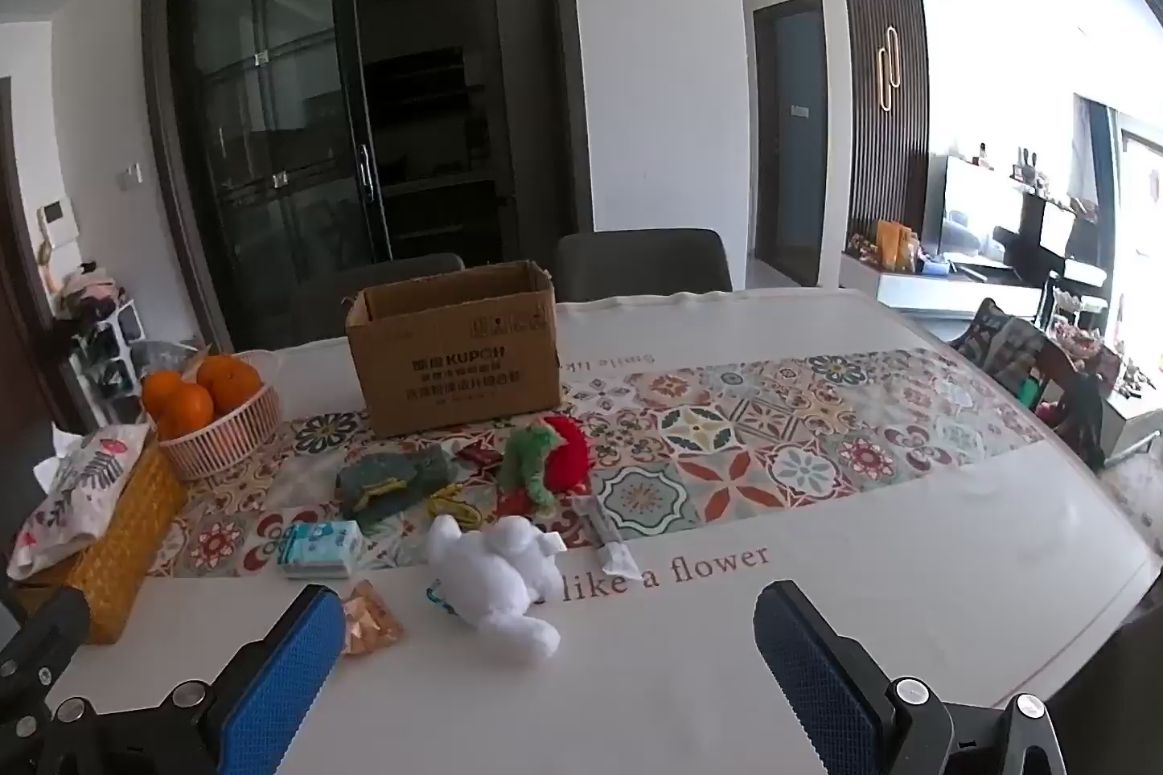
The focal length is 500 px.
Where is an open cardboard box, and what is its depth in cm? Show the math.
Pixel: (459, 352)
Endpoints: (354, 366), (555, 330)
Apparent size = √((555 - 354)² + (366 - 330)²) = 204 px
Actual size ≈ 22.9 cm
Distance = focal length × actual size / apparent size = 500 × 22.9 / 204 = 56.1 cm
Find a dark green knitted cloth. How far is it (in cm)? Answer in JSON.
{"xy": [391, 485], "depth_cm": 46.8}
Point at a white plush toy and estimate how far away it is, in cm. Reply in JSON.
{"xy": [497, 585], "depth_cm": 34.3}
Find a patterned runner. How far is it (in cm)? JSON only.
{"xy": [781, 438], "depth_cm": 52.4}
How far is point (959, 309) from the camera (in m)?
2.243
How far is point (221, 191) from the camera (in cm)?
141.5
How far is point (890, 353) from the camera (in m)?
0.677
